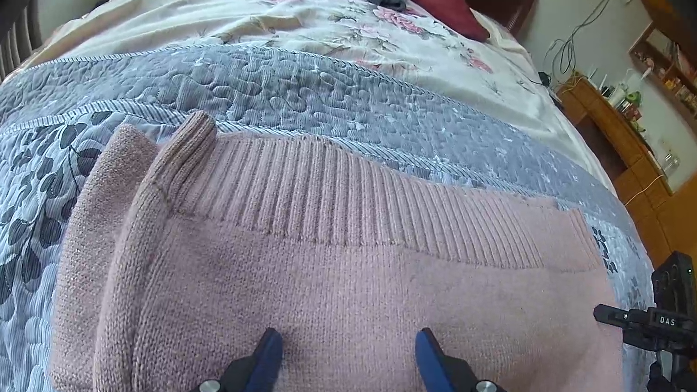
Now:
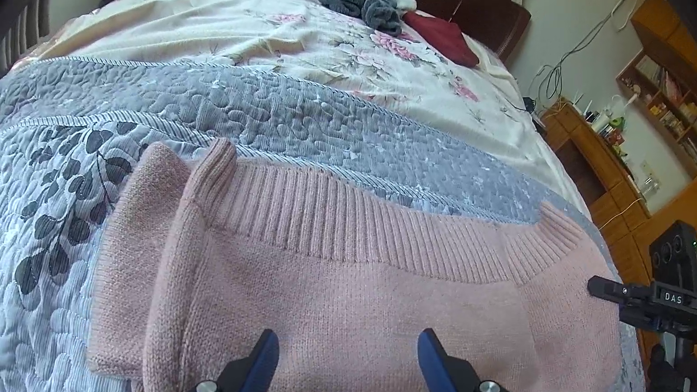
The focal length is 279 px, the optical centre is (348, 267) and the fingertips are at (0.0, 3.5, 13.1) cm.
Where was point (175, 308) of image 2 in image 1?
[122, 318]
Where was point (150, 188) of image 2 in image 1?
[112, 175]
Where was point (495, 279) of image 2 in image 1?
[531, 264]
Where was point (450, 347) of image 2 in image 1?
[484, 350]
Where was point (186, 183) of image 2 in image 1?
[151, 164]
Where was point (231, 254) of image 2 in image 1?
[200, 244]
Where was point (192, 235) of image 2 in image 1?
[146, 224]
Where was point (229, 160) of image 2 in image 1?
[205, 135]
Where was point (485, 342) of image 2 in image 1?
[524, 342]
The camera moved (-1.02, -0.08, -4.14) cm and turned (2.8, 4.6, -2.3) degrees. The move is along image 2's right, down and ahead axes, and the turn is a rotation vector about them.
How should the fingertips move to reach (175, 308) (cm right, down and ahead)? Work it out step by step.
In image 1: (122, 318)
Lens distortion: too large to triangulate
Depth ≈ 11.7 cm
Right of the camera ≈ -8.5 cm
Down from the camera ≈ 2.0 cm
Offset = (right, down, depth) - fingertips = (-8.5, 2.0, 11.7) - (0.0, 3.5, 13.1) = (-8.5, -1.5, -1.4) cm
If I closed now, would that point be between the fingertips? no
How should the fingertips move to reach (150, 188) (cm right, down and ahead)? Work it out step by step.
In image 1: (112, 175)
Lens distortion: too large to triangulate
Depth ≈ 13.8 cm
Right of the camera ≈ -12.5 cm
Down from the camera ≈ -5.0 cm
Offset = (right, down, depth) - fingertips = (-12.5, -5.0, 13.8) - (0.0, 3.5, 13.1) = (-12.5, -8.5, 0.7) cm
If I closed now, would that point be between the fingertips? no
